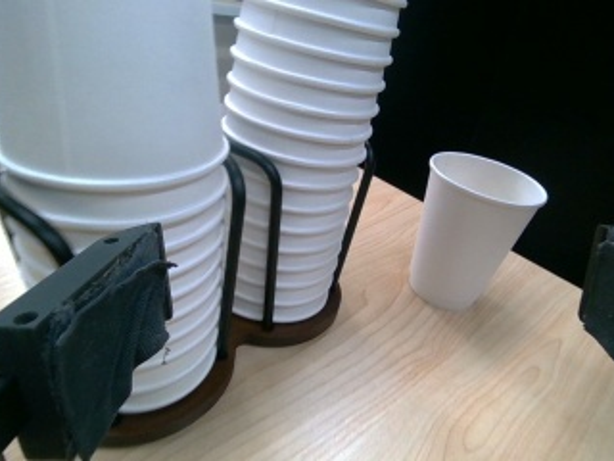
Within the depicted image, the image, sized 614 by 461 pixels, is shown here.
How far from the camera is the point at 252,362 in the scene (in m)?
0.265

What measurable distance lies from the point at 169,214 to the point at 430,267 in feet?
0.749

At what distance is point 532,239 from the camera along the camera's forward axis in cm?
108.7

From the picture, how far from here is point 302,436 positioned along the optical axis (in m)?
0.227

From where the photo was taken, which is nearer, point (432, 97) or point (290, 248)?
point (290, 248)

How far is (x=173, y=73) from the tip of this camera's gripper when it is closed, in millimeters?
91

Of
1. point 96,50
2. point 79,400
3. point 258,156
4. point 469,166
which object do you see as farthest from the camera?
point 469,166

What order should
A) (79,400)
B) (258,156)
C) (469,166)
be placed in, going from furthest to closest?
(469,166) > (258,156) > (79,400)

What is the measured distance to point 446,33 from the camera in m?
1.109

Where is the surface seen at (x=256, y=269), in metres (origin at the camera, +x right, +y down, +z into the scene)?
(-0.030, 0.024, 0.255)

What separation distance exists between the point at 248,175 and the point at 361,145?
0.067 meters

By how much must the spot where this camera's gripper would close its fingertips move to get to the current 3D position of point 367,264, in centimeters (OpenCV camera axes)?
(3.9, 2.3, 26.5)

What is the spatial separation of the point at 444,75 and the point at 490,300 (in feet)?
3.146

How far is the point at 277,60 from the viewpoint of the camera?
7.86 inches

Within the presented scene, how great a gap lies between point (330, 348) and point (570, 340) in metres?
0.204

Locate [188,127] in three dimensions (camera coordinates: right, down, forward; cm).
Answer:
(-4.3, -3.8, 15.5)

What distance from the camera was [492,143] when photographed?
1103 mm

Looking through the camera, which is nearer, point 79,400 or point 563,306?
point 79,400

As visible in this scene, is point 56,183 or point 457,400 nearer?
point 56,183

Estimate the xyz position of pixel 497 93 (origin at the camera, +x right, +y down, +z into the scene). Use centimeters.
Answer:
(50.0, -35.9, 105.8)

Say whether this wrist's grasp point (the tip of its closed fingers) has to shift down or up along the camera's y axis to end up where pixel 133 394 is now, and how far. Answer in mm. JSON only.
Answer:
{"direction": "down", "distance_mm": 70}

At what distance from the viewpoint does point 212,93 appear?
0.165 meters

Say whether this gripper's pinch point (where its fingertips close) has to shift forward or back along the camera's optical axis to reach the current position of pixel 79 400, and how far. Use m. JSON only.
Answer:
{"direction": "back", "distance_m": 0.047}

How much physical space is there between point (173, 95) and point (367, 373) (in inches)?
8.11

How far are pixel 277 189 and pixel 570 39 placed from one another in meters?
1.011

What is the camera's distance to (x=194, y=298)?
19.4 centimetres

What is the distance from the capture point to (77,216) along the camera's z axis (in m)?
0.147
